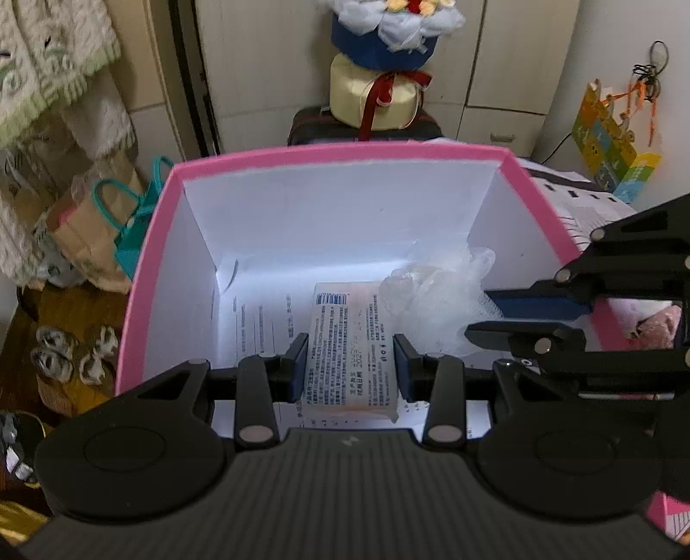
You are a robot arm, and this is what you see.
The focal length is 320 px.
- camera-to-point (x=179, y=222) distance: 162 millimetres
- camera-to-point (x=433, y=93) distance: 794 millimetres
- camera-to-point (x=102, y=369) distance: 757 millimetres
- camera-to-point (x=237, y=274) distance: 236 millimetres
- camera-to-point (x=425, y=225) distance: 224 millimetres
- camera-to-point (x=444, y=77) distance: 754 millimetres
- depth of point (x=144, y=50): 604 millimetres
